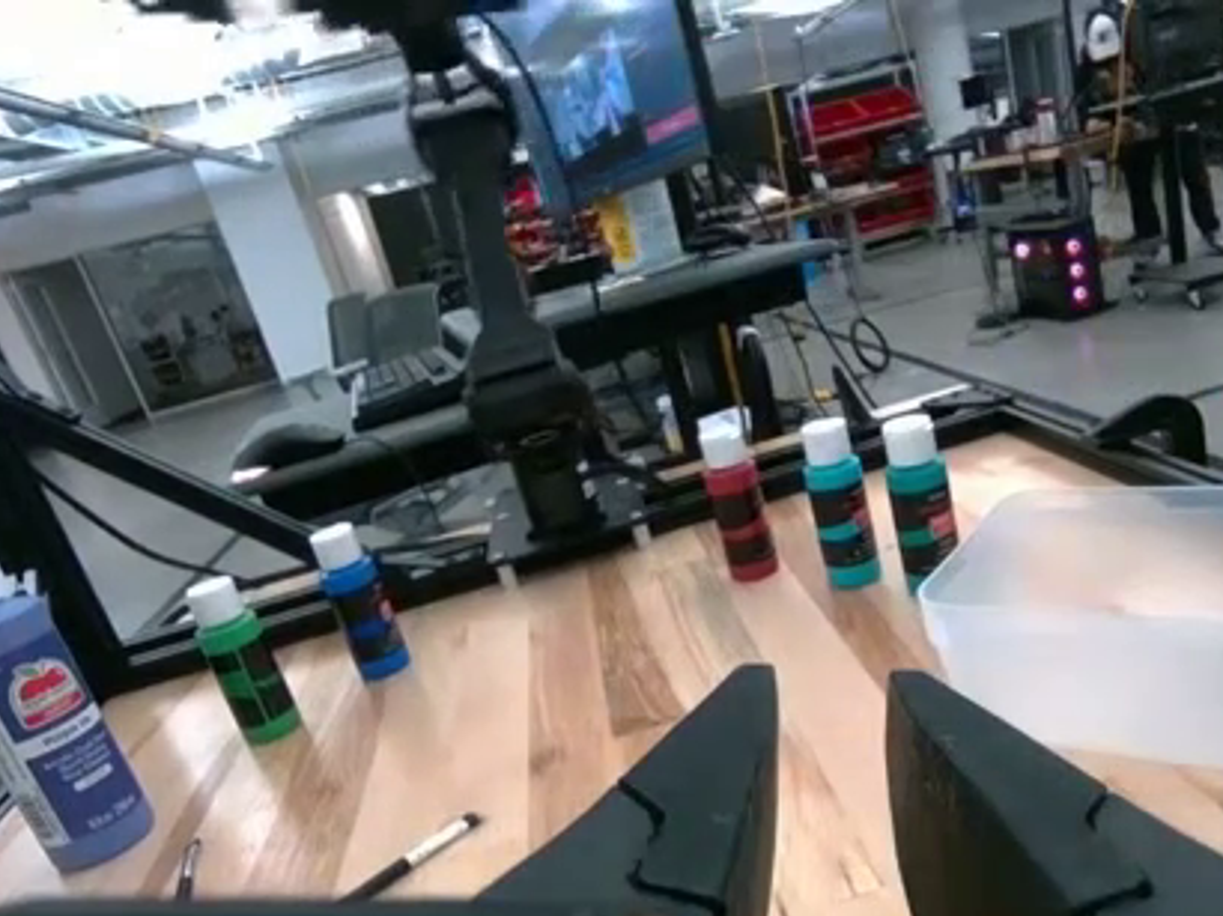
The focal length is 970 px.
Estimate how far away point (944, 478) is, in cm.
55.2
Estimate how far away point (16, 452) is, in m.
0.648
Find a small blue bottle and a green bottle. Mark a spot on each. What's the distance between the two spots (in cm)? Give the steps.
Small blue bottle: at (347, 580), depth ≈ 60.6 cm
Green bottle: at (237, 645), depth ≈ 55.5 cm
Gap in the image plane ≈ 5.6 cm
Depth gap = 60.6 - 55.5 = 5.1 cm
Distance = √(gap in the image plane² + depth gap²) = √(5.6² + 5.1²) = 7.6 cm
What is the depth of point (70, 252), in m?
4.246
